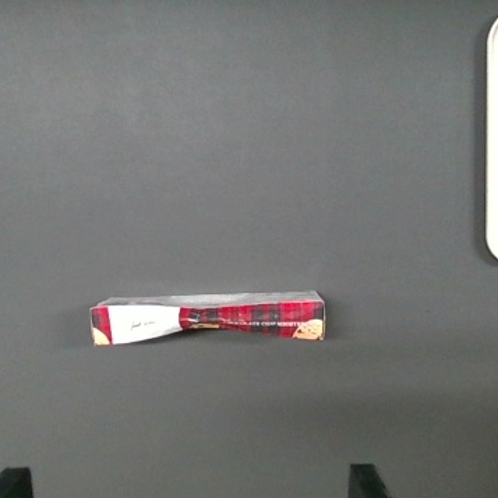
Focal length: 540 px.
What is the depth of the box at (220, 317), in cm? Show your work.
Real span ≈ 23.3 cm
Edges: (91, 321), (325, 315)
Apparent span = √((325 - 91)² + (321 - 315)²) = 234 px
Distance from the camera = focal length × real span / apparent span = 540 × 23.3 / 234 = 53.8 cm
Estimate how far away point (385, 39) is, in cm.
56.5
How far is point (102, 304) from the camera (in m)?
0.54
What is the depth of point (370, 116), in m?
0.58
